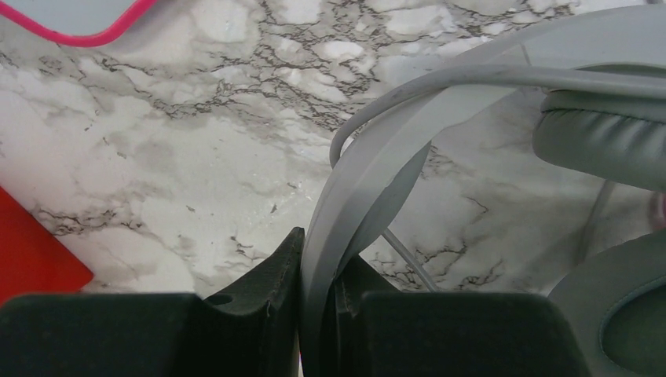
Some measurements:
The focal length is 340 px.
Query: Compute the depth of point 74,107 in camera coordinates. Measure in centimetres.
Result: 20.8
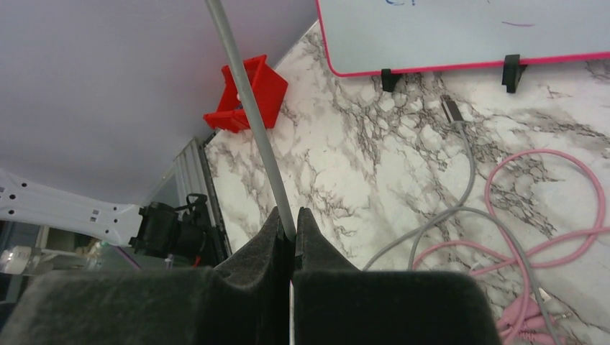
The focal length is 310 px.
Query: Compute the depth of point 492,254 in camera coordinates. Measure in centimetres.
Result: 30.6
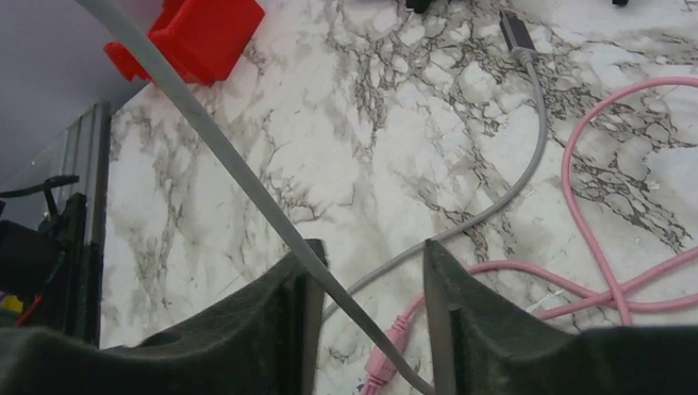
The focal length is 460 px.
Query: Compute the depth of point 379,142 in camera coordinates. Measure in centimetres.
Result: 33.0
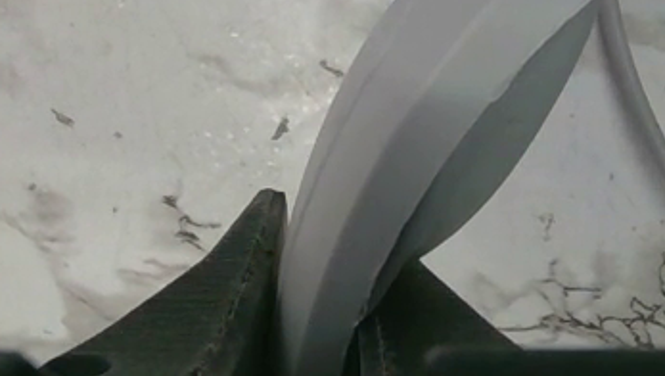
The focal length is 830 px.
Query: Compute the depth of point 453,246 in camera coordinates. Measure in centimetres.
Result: 19.8
